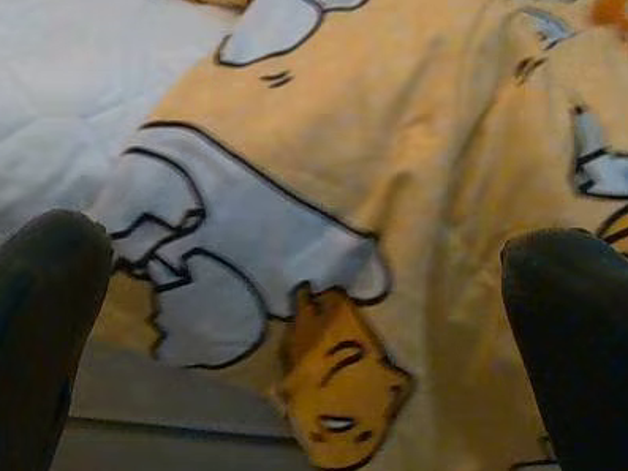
Compute the norm of the vector from the spot at (26,212) to the spot at (421,43). Measure in inches. Round it. Format: JSON
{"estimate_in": 13}
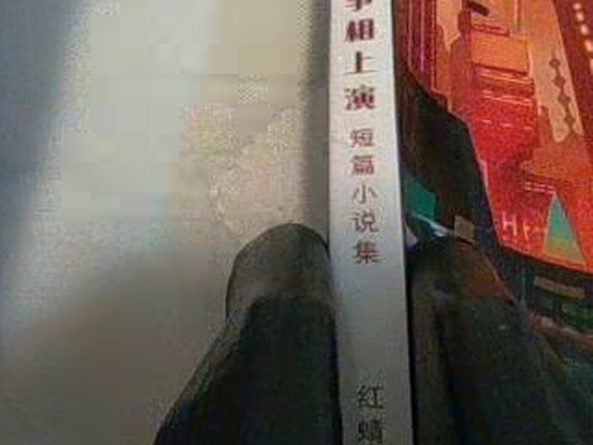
Compute the norm of the vector from the spot at (486,117) to the spot at (444,311). Measure in inches. Round it. Format: JSON
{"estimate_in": 2}
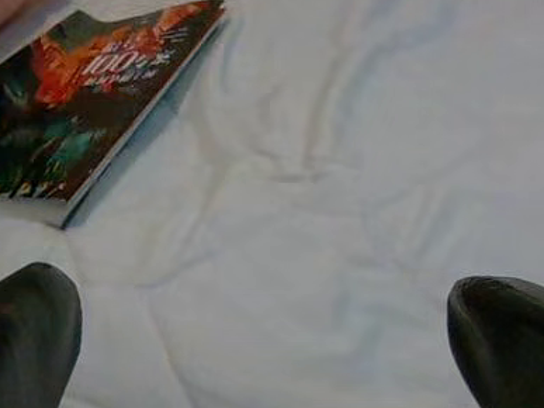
Compute the norm of the vector from the spot at (138,335) to the spot at (252,183). Measure in inches. Round it. Format: JSON
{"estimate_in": 4}
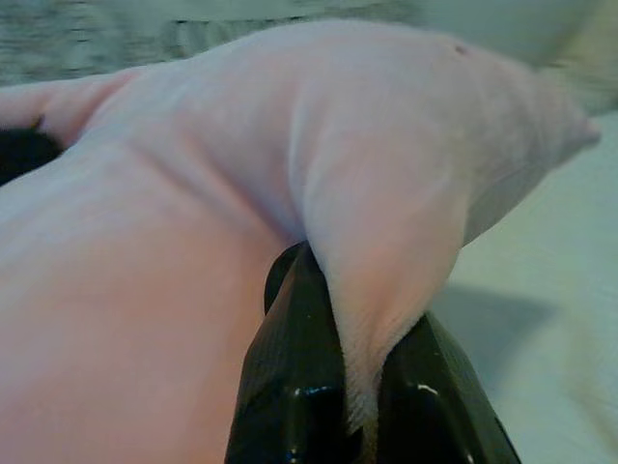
Compute the norm of the vector from the spot at (373,188) to the spot at (164,130). Measure in inches. Round it. Format: JSON
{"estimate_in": 3}
